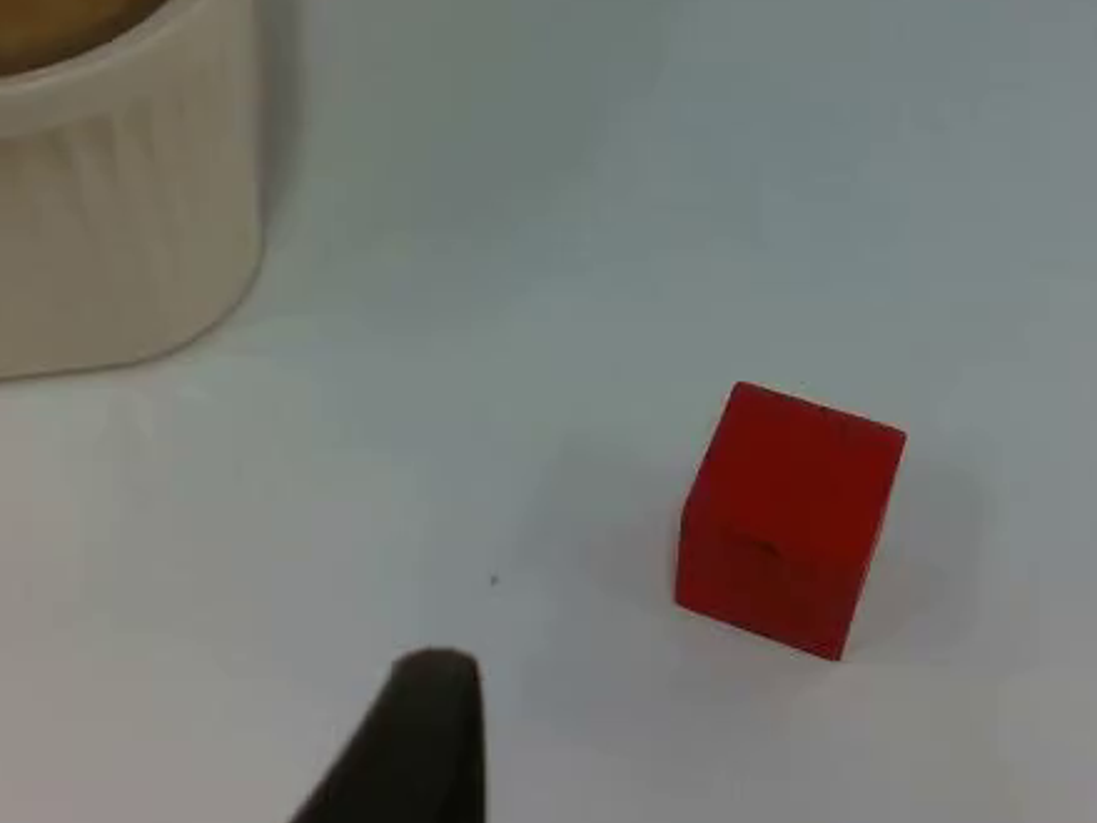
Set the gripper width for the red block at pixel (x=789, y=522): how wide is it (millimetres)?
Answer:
50 mm
